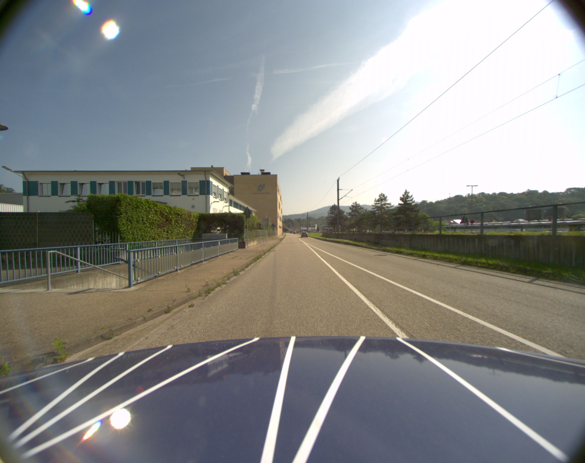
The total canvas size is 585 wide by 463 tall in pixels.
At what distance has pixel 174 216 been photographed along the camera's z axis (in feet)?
46.8

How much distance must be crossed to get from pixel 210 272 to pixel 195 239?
10.9m

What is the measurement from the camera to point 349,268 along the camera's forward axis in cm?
899

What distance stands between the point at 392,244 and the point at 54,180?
117 ft

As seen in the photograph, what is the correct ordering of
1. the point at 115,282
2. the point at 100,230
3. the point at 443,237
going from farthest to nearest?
the point at 443,237, the point at 100,230, the point at 115,282

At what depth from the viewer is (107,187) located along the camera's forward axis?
75.3 ft

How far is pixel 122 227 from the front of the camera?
32.6 feet

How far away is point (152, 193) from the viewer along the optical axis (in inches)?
906

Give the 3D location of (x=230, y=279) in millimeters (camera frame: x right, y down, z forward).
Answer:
(-2219, 1615, 7260)

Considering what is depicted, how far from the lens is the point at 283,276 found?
312 inches

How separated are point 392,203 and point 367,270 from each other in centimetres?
5481

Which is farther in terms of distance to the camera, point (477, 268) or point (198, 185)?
point (198, 185)

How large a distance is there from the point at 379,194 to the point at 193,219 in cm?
5354

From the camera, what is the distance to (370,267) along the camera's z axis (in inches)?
357

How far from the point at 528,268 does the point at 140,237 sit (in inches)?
651

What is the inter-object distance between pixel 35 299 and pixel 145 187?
1107 inches

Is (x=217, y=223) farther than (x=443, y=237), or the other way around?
(x=217, y=223)

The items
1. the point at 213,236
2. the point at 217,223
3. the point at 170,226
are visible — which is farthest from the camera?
the point at 217,223

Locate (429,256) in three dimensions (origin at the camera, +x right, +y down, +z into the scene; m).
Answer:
(6.90, 1.15, 10.44)

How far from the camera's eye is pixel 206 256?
1041 cm

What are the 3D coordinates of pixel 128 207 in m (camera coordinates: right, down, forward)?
(-8.21, -1.29, 10.21)

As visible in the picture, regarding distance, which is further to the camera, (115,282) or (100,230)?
(100,230)

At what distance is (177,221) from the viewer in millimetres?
14667
